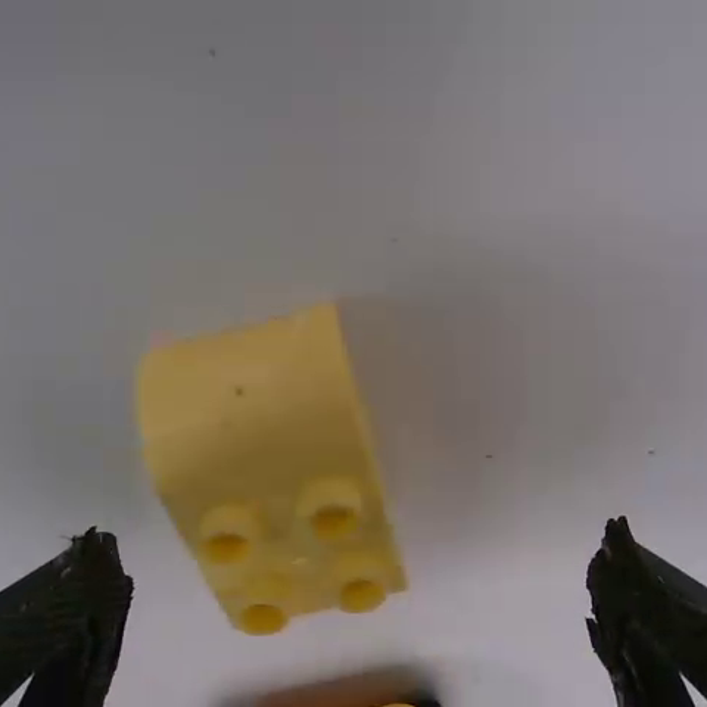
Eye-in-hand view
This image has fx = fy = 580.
As far as I can tell, the yellow Duplo-style block is 0.082 m from the camera.
The longest side of the yellow Duplo-style block is approximately 0.049 m.
To grasp the yellow Duplo-style block, the gripper must open about 0.032 m.
